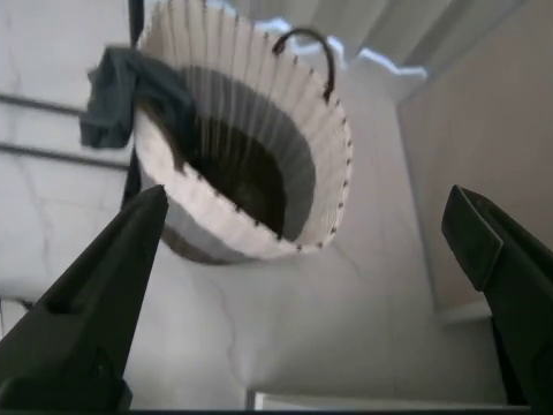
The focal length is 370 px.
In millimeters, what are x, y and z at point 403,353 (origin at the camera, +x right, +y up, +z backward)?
(352, -403, -1018)

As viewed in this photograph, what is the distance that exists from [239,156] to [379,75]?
2.474 feet

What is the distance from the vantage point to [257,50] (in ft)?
2.359

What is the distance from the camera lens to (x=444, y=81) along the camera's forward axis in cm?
121.5

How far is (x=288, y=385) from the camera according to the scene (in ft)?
2.931

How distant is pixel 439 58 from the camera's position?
55.98 inches

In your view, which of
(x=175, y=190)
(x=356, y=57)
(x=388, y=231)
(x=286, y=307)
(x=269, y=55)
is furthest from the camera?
(x=356, y=57)

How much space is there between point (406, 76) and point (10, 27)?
1322 mm

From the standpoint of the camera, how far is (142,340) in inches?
33.18

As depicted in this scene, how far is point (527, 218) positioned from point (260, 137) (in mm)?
670

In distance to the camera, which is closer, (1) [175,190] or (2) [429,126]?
(1) [175,190]

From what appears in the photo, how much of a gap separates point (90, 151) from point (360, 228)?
0.783 m

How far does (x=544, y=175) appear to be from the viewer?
2.811 ft

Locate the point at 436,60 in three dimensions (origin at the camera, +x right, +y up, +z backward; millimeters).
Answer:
(623, 573, -1438)

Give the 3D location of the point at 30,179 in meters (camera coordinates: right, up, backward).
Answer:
(-0.598, 0.069, -0.899)

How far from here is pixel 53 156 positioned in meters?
0.935

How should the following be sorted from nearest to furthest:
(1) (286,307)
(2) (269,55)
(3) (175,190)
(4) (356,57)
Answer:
(3) (175,190) < (2) (269,55) < (1) (286,307) < (4) (356,57)

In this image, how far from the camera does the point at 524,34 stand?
3.192 ft

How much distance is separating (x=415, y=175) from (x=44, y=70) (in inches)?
45.92

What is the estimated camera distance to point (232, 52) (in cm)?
75.6

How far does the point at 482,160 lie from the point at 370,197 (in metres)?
0.331

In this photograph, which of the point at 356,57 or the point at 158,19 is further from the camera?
the point at 356,57

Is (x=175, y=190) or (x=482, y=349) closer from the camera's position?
(x=175, y=190)
